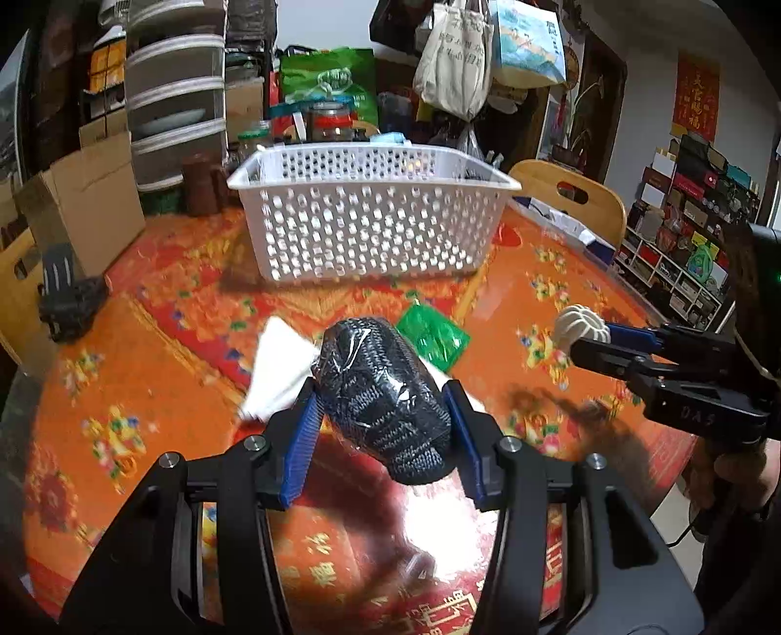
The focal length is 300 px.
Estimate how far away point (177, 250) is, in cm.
37.4
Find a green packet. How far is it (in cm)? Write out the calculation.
Pixel: (432, 336)
Opposite edges: (402, 313), (460, 356)
Apparent size = sqrt((460 - 402)^2 + (356 - 313)^2) = 72 px
Physical size ≈ 6.7 cm
Depth = focal length * physical size / apparent size = 300 * 6.7 / 72 = 27.9 cm
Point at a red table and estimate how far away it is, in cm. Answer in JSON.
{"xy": [146, 342], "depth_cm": 23.6}
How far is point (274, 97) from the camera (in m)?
0.919
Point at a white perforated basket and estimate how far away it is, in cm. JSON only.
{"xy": [370, 220], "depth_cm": 27.3}
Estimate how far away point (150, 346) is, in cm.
23.3
